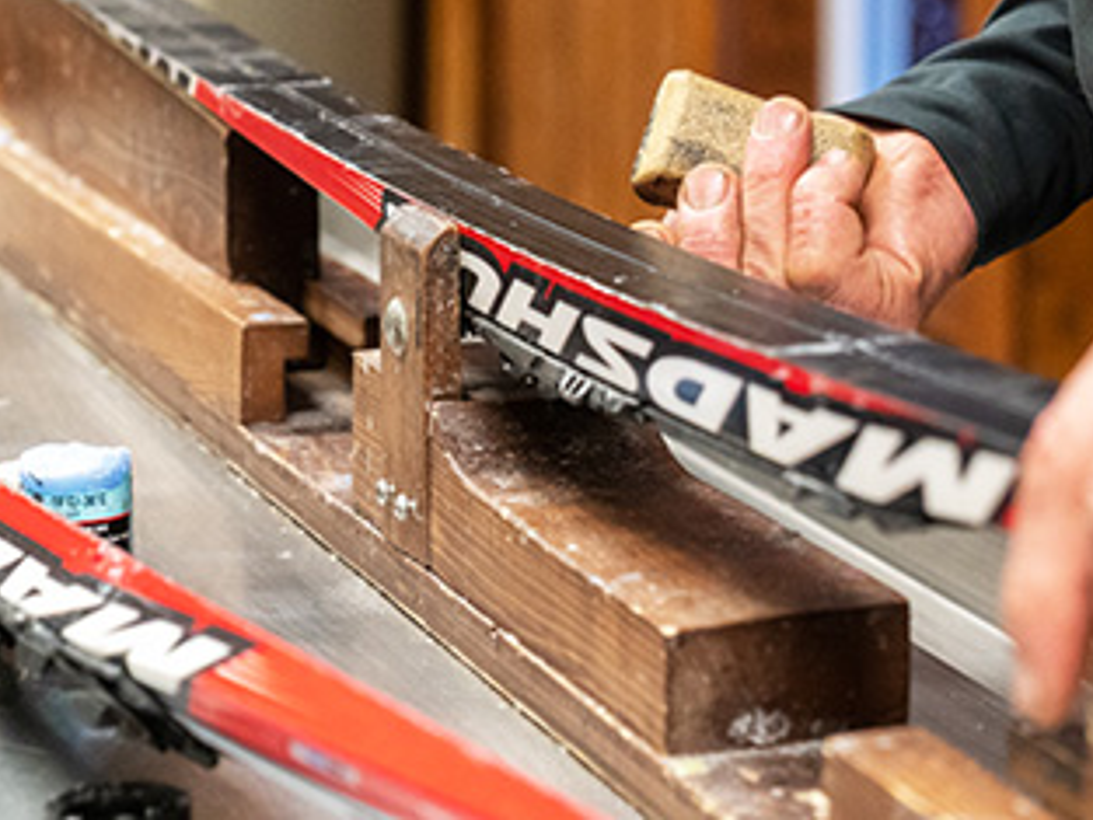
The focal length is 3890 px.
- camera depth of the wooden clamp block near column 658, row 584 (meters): 1.3
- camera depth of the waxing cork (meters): 1.5
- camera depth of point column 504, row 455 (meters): 1.4
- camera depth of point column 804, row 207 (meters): 1.5
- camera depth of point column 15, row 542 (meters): 1.3
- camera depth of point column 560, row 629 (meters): 1.3
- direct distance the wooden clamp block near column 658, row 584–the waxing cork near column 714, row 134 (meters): 0.3
